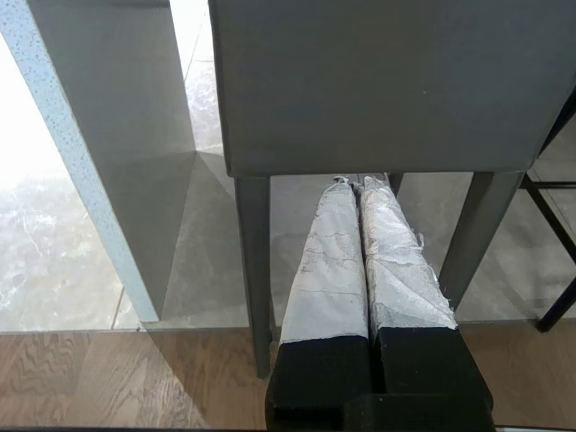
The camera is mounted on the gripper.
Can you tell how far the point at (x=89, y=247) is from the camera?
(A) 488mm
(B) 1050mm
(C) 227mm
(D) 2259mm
(B) 1050mm
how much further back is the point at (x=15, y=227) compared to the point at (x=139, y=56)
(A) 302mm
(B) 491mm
(A) 302mm
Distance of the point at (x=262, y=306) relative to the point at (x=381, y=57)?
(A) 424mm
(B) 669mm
(A) 424mm
